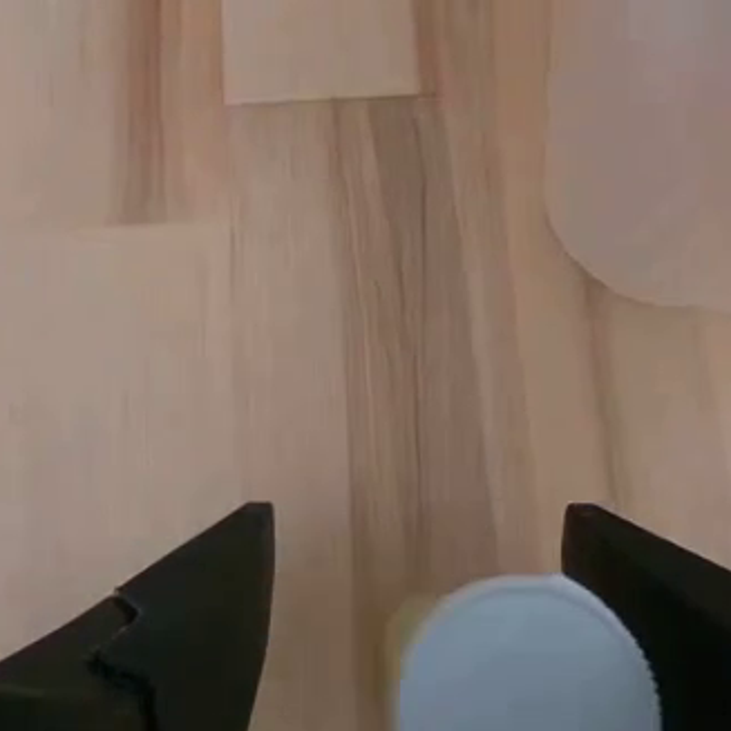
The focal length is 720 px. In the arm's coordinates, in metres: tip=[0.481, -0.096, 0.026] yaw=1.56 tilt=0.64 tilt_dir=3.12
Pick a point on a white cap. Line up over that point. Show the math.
White cap: pixel (519, 680)
Where the gripper would land: (420, 537)
Offset right in the image ≈ 0.004 m
Offset up in the image ≈ -0.019 m
Image right, in the arm's axes = (cos(yaw), sin(yaw)) = (cos(1.56), sin(1.56)) = (0.011, 1.000)
Image up, in the arm's axes = (-sin(yaw), cos(yaw)) = (-1.000, 0.011)
Move = offset right * image right + offset up * image up = 0.004 * (0.011, 1.000) + (-0.019) * (-1.000, 0.011) = (0.019, 0.004) m
Goal = tip + move = (0.481, -0.096) + (0.019, 0.004) = (0.500, -0.092) m
Length of the move = sqrt(0.019^2 + 0.004^2) = 0.019 m
Lined up to begin with (within 0.02 m)? 0.019 < 0.02, so yes
